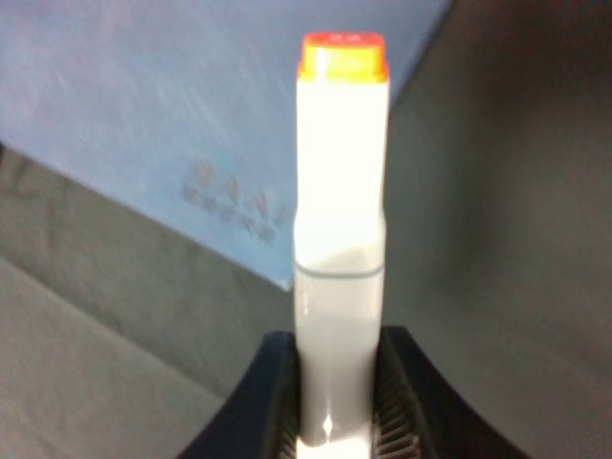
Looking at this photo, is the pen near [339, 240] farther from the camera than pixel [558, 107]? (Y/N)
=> N
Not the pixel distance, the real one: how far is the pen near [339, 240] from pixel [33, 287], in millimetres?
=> 226 millimetres
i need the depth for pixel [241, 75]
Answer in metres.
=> 0.199 metres
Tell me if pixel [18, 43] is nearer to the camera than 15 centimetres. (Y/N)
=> N
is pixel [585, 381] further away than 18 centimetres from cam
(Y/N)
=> Y
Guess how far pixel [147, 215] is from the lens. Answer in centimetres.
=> 22.8 centimetres
